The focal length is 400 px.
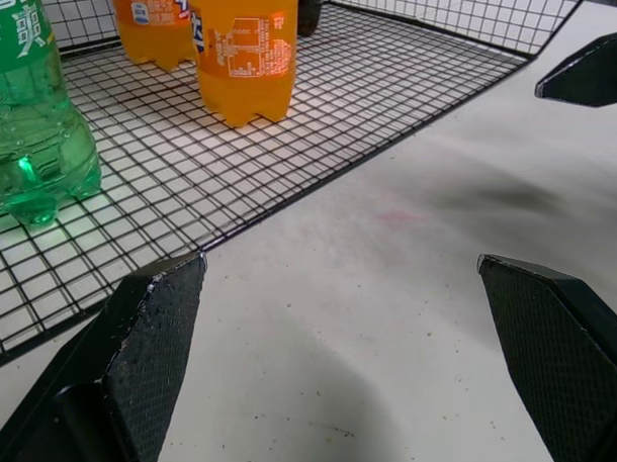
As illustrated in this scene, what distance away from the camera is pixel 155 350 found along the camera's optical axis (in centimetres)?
7.1

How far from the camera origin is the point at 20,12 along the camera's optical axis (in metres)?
0.137

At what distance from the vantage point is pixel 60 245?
17.1cm

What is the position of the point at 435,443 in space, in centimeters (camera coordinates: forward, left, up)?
(11.5, -3.7, -6.3)

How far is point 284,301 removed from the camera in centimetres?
15.3

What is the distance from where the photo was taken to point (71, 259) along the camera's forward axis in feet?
0.542

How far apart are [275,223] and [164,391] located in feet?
0.391

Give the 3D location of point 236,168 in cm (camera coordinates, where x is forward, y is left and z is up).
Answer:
(22.2, 4.0, 3.5)

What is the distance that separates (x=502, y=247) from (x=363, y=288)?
7.1cm

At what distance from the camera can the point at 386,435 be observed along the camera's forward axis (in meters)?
0.117

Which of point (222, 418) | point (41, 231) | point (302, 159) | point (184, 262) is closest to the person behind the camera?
point (184, 262)

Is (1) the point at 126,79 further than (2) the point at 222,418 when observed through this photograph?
Yes

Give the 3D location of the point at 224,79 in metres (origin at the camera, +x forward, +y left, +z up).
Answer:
(0.230, 0.049, 0.088)

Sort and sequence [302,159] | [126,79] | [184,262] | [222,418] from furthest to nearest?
[126,79], [302,159], [222,418], [184,262]

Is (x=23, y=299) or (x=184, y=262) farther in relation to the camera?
(x=23, y=299)

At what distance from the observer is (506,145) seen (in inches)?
9.91

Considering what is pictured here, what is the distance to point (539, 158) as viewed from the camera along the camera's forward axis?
0.793ft

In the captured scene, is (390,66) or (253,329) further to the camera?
(390,66)

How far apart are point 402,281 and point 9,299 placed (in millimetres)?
152

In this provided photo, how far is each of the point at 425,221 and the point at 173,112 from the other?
18.1cm

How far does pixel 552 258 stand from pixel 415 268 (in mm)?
64

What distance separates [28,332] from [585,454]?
16.1 cm

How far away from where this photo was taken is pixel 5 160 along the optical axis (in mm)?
156
